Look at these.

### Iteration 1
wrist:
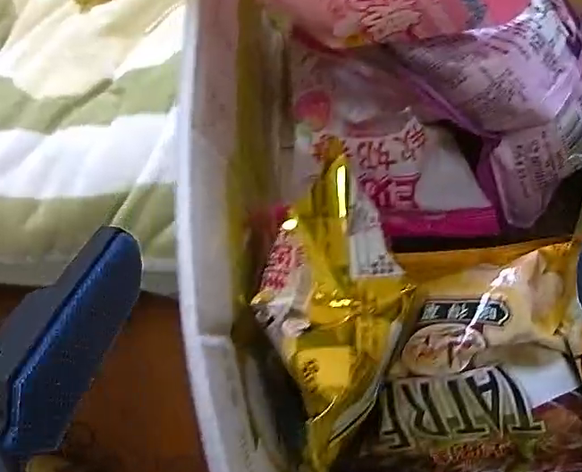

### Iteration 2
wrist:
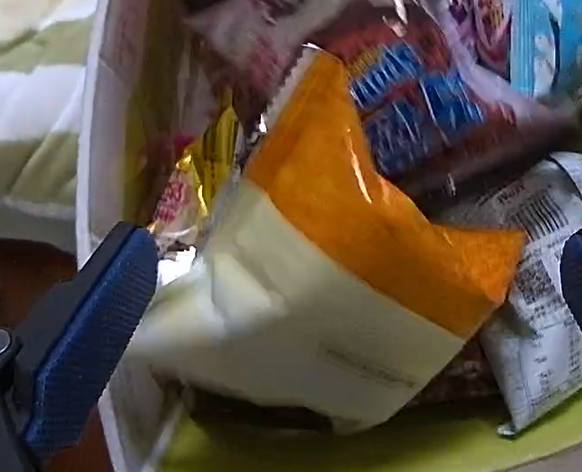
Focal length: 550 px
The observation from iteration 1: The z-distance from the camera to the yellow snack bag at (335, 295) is 8in.
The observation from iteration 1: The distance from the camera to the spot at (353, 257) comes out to 8in.
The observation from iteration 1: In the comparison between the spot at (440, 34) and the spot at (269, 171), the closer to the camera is the spot at (440, 34).
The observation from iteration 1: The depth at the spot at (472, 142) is 9in.
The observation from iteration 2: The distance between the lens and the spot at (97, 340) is 4in.
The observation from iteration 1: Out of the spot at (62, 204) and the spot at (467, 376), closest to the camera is the spot at (467, 376).
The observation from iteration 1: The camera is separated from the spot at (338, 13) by 7in.
